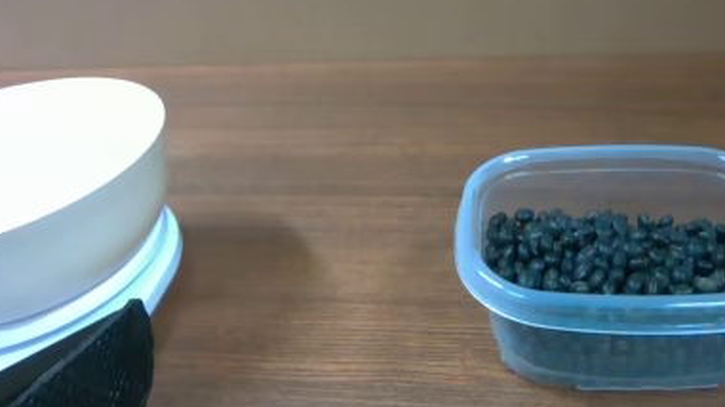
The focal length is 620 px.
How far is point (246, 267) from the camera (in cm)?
37.8
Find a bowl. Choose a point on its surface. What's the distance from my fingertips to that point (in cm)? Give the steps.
Where the fingertips would meet: at (450, 343), depth ≈ 9.5 cm
Bowl: at (579, 339), depth ≈ 26.2 cm
Forward = object depth − fingertip depth = 26.2 − 9.5 = 16.7 cm
Right of the fingertips ≈ 5.4 cm
Down from the fingertips ≈ 6.0 cm
Straight-line distance = √(forward² + right² + down²) = √(16.7² + 5.4² + 6.0²) = 18.5 cm
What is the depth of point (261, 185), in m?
0.453
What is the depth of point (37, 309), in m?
0.286
